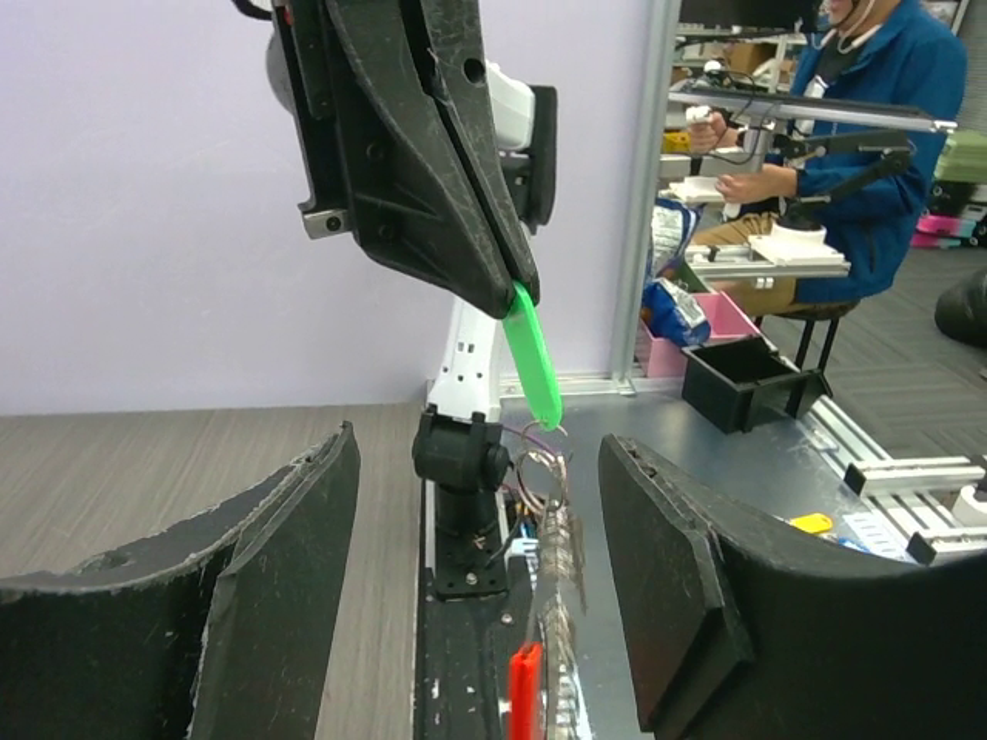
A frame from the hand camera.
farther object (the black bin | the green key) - the black bin
